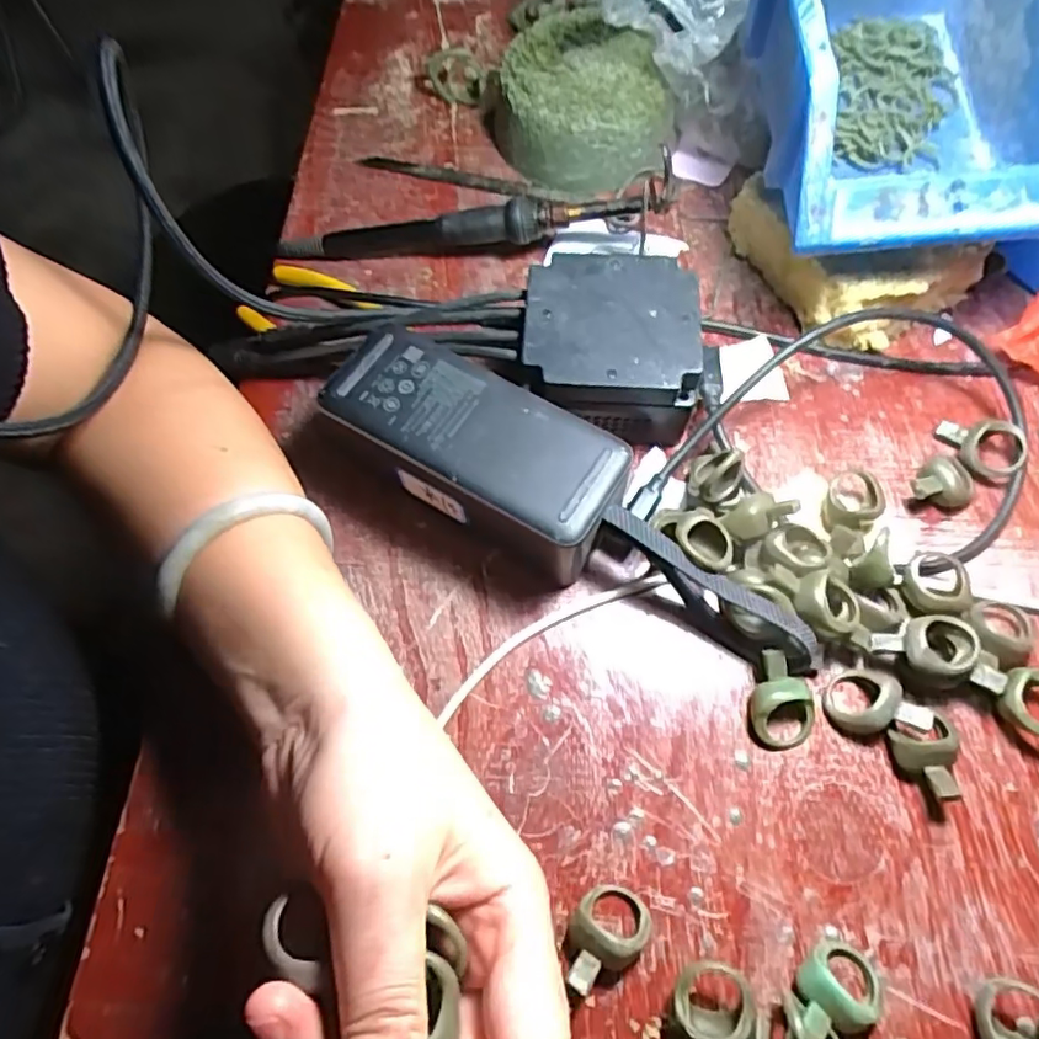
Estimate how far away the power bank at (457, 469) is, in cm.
30.7
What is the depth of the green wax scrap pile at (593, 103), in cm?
40.1
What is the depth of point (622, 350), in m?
0.303
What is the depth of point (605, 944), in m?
0.238
